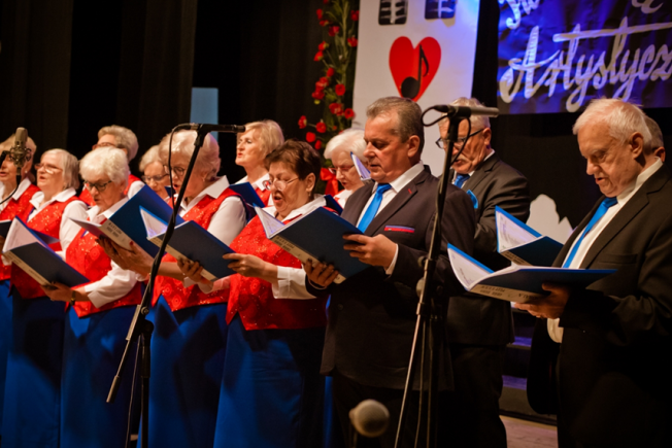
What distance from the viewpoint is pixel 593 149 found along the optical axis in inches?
73.2

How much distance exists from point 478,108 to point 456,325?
2.84 ft

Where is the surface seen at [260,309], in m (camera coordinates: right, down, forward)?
(-0.25, 0.28, 2.37)

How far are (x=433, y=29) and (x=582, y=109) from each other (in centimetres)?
120

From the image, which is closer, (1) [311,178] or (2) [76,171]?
(1) [311,178]

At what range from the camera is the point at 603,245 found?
5.97 feet

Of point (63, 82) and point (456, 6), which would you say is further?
point (63, 82)

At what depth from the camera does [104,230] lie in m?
2.37

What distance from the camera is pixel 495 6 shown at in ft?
15.2

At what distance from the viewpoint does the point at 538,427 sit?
430cm

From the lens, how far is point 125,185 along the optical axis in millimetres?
3183

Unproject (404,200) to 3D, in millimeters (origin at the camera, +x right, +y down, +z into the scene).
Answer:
(192, -67, 2019)

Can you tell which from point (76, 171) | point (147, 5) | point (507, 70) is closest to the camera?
point (76, 171)

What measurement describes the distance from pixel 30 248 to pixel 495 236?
66.7 inches

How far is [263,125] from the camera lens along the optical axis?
3257 millimetres

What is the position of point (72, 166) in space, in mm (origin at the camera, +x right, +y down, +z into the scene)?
(-1351, -296, 3630)

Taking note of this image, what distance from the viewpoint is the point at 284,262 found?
7.73ft

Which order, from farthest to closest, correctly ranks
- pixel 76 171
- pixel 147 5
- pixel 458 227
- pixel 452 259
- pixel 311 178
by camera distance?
pixel 147 5 → pixel 76 171 → pixel 311 178 → pixel 458 227 → pixel 452 259

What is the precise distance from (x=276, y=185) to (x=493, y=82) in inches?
104

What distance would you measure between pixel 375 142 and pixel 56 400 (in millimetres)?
2092

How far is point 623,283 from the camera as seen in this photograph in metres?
1.76

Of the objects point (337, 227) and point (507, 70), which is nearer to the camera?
point (337, 227)

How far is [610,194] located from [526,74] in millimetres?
2598
